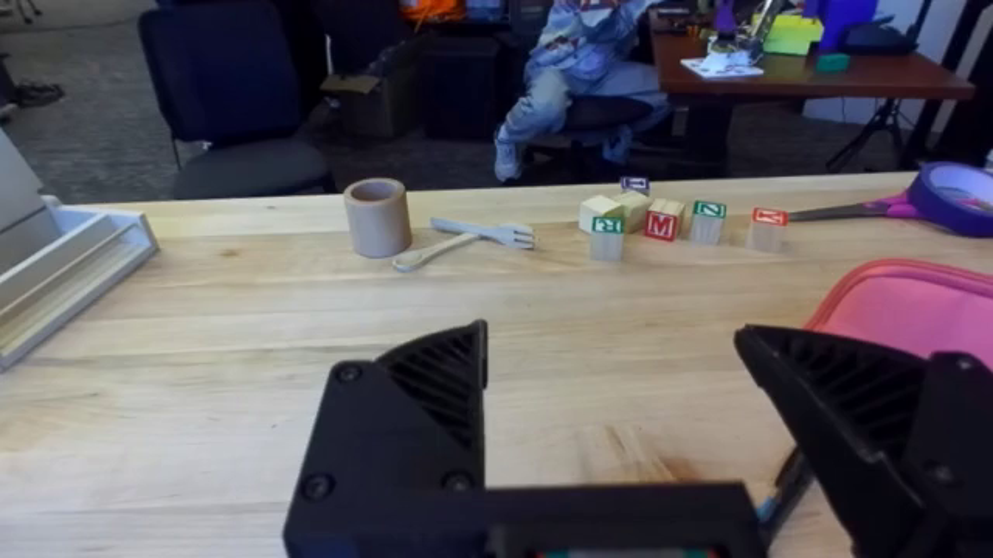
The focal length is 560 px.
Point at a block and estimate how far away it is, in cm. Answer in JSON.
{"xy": [770, 219], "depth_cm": 52.9}
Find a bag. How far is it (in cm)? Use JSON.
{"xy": [908, 304], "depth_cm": 34.2}
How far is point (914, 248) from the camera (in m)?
0.537
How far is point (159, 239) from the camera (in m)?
0.599
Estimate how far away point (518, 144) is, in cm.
245.7
